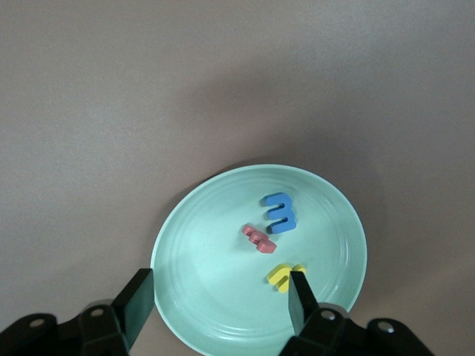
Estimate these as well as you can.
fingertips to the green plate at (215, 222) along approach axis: 4 inches.
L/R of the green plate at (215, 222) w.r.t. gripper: Left.
